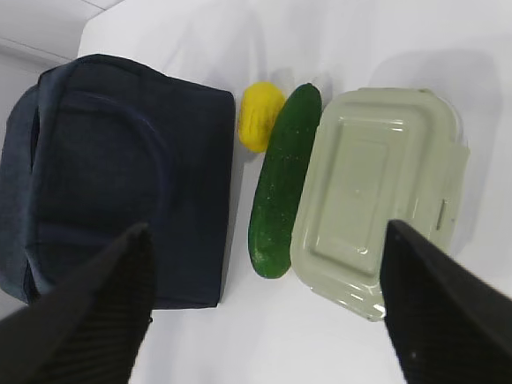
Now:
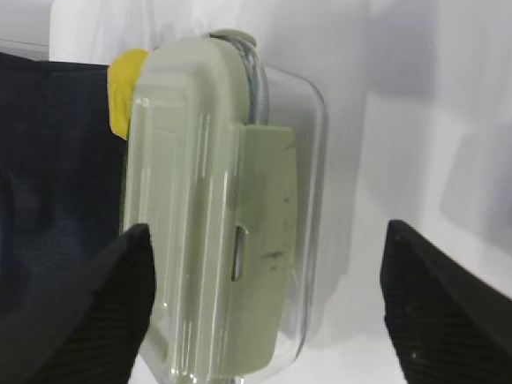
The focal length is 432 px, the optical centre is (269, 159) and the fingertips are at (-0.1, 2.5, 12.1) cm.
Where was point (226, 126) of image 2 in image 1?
[445, 143]
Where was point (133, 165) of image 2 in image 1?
[325, 161]
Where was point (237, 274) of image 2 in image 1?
[440, 227]
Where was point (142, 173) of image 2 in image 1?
[335, 167]
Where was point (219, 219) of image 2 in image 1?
[433, 195]
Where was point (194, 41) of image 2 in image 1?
[406, 92]
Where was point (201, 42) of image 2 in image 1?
[414, 93]
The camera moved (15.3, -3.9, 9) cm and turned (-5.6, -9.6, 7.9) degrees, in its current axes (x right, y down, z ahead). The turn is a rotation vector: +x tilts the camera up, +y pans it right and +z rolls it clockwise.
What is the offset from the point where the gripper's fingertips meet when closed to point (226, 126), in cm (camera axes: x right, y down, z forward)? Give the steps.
Same point in image 1: (445, 143)
Lens distortion: small
Without the rotation = (445, 143) rotated by (5.6, 9.6, -7.9) degrees = (532, 65)
Parallax in x = 532 - 226 = 306 px
Pixels from centre = 532 - 269 = 263 px
Depth = (focal length * move right - pixels from centre * move ahead) / parallax = (432 * 15.3 - 263 * 9) / 306 = (6609.6 - 2367) / 306 = 4242.6 / 306 = 13.9 cm
Right of the camera = (x - centre x) * depth / focal length = (226 - 269) * 13.9 / 432 = -1.4 cm
Down from the camera = (y - centre y) * depth / focal length = (126 - 159) * 13.9 / 432 = -1.1 cm
From the fingertips = (right, down, depth) - fingertips = (-1.4, -1.1, 13.9) - (-0.1, 2.5, 12.1) = (-1.3, -3.6, 1.8) cm
Between the fingers? no
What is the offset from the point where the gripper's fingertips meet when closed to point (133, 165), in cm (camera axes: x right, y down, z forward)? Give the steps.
Same point in image 1: (325, 161)
Lens distortion: small
Without the rotation = (325, 161) rotated by (5.6, 9.6, -7.9) degrees = (398, 105)
Parallax in x = 398 - 133 = 265 px
Pixels from centre = 398 - 269 = 129 px
Depth = (focal length * move right - pixels from centre * move ahead) / parallax = (432 * 15.3 - 129 * 9) / 265 = (6609.6 - 1161) / 265 = 5448.6 / 265 = 20.6 cm
Right of the camera = (x - centre x) * depth / focal length = (133 - 269) * 20.6 / 432 = -6.5 cm
Down from the camera = (y - centre y) * depth / focal length = (165 - 159) * 20.6 / 432 = 0.3 cm
From the fingertips = (right, down, depth) - fingertips = (-6.5, 0.3, 20.6) - (-0.1, 2.5, 12.1) = (-6.4, -2.2, 8.5) cm
Between the fingers? no
